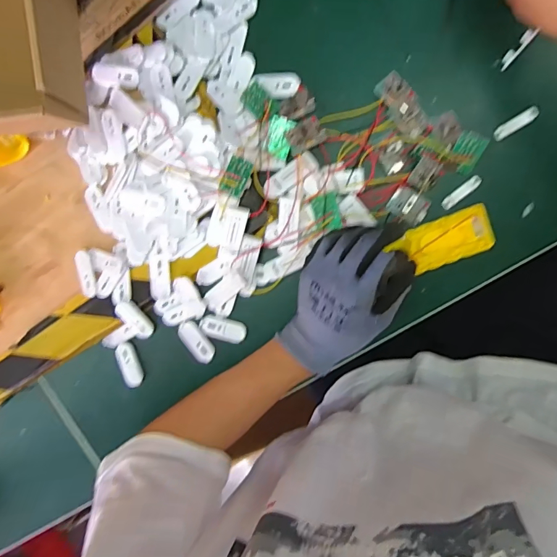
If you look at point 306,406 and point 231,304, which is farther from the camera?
point 306,406

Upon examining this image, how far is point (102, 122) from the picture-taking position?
0.423 m

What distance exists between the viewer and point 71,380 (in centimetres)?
48.6

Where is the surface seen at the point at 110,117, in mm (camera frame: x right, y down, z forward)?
(-166, -159, 422)

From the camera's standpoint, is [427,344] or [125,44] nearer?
[125,44]

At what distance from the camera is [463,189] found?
415 mm

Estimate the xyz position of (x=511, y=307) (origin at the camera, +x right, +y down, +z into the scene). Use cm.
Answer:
(28.0, 3.4, 51.2)

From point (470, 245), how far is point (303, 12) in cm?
27.4

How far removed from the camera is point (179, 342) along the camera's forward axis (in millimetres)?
468

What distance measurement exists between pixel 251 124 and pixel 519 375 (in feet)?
1.351

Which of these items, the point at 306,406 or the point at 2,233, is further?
the point at 306,406

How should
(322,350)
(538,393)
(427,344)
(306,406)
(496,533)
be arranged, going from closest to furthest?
1. (496,533)
2. (322,350)
3. (538,393)
4. (427,344)
5. (306,406)

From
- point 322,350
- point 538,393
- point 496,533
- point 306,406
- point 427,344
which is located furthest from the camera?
point 306,406

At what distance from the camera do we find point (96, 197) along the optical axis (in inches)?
17.44

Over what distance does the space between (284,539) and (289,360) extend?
0.489 feet

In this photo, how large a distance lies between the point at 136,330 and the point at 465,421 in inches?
13.87

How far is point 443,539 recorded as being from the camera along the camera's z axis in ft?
1.027

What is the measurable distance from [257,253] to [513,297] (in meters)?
0.317

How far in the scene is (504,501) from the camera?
0.320 metres

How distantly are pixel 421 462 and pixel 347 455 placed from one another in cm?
7.0

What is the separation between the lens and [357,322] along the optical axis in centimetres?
36.9

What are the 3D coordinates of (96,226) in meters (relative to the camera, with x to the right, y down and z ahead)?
(-0.193, -0.054, 0.451)

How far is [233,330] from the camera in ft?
1.505
